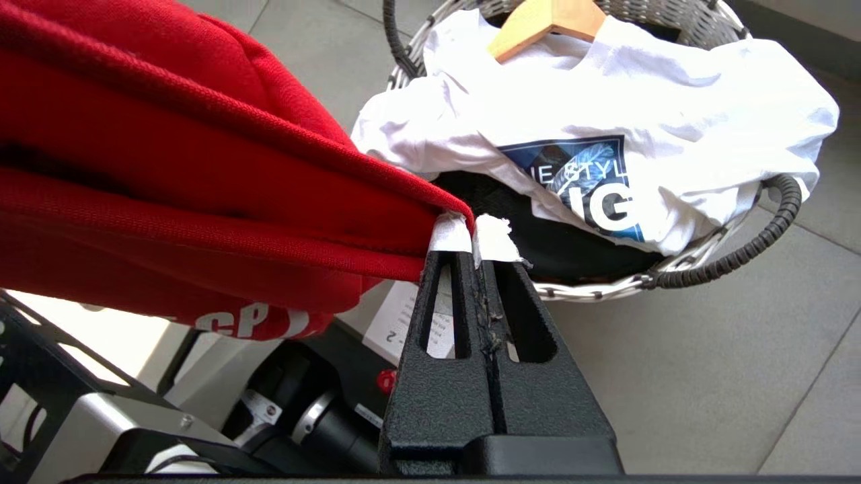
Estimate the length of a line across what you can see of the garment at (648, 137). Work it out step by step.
True span ≈ 41.8 cm
Edge pixels: (375, 96), (814, 162)
Span in the image = √((814 − 375)² + (162 − 96)²) = 444 px
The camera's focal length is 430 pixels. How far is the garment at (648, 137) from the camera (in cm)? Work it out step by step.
Depth = focal length × true span ÷ span in the image = 430 × 41.8 ÷ 444 = 40.5 cm
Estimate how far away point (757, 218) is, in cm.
68.6
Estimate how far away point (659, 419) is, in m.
0.69
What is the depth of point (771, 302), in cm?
67.3
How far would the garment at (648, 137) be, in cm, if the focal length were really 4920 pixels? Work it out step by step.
Depth = focal length × true span ÷ span in the image = 4920 × 41.8 ÷ 444 = 463.2 cm
